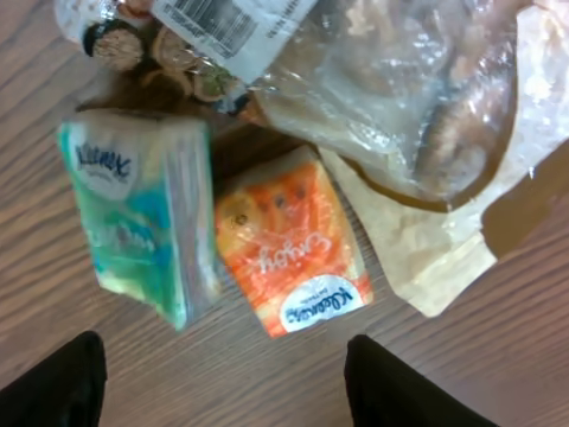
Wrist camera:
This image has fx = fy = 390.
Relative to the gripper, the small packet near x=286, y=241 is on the right.
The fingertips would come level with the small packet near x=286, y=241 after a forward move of 7 cm.
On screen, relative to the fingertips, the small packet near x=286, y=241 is higher.
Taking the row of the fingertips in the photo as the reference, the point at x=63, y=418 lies below it.
